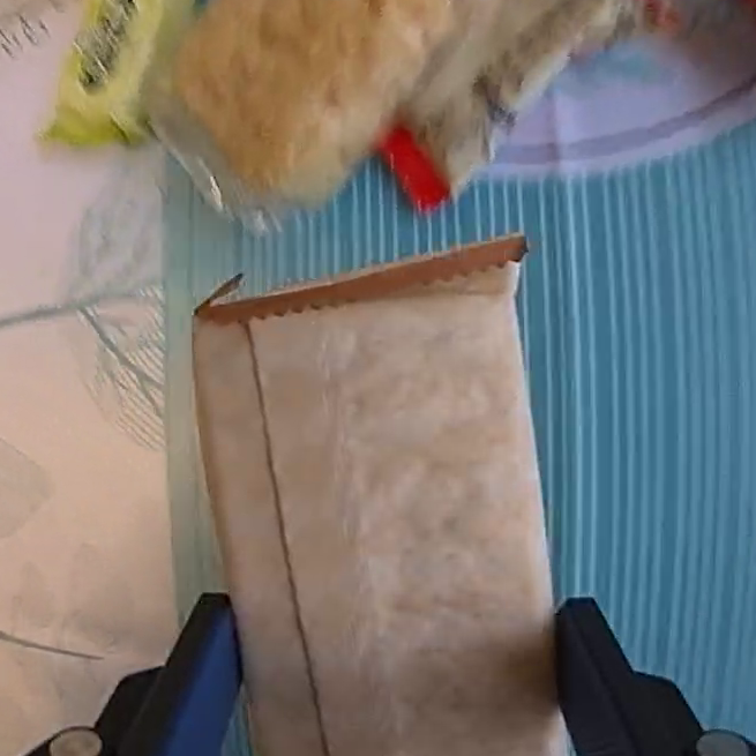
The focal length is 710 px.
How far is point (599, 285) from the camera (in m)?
0.177
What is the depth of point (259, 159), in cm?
17.1
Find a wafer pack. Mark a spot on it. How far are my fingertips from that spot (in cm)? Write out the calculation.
Where the fingertips would meet: at (403, 621), depth ~ 12.9 cm
Wafer pack: at (396, 591), depth ~ 10.9 cm
Forward = object depth - fingertip depth = 10.9 - 12.9 = -2.0 cm
Right of the fingertips ~ -0.1 cm
Down from the fingertips ~ -1.1 cm
Straight-line distance = sqrt(forward**2 + right**2 + down**2) = sqrt((-2.0)**2 + (-0.1)**2 + (-1.1)**2) = 2.3 cm
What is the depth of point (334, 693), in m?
0.109
